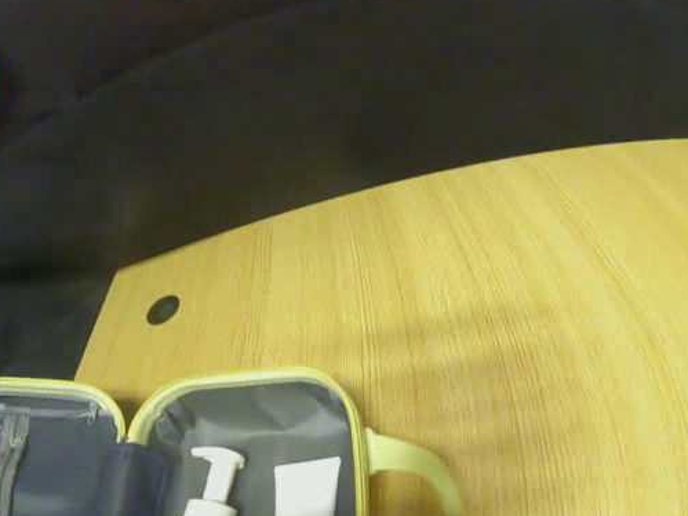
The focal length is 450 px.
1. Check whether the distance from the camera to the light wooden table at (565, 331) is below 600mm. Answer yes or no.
yes
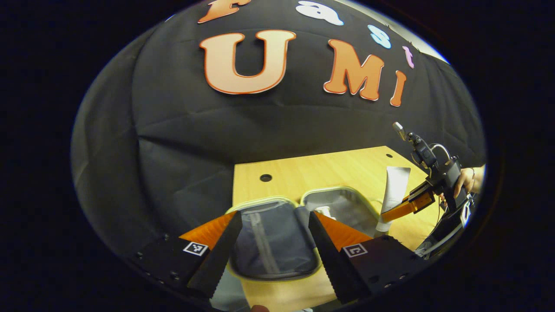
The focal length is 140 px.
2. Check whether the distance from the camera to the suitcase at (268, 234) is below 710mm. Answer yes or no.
yes
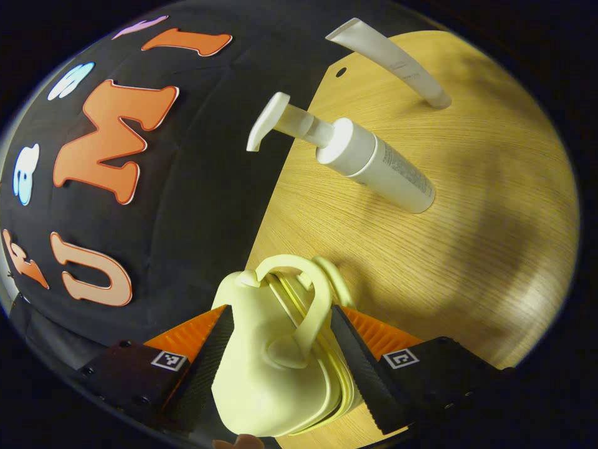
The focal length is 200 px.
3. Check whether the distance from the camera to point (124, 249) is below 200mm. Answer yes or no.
no
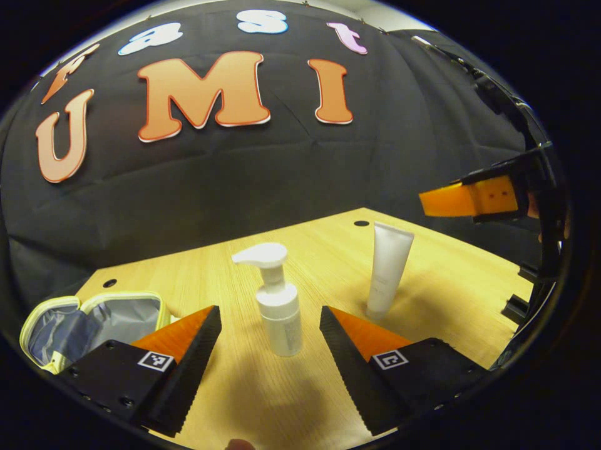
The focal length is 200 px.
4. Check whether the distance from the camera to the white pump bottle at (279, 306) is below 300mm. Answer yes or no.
yes
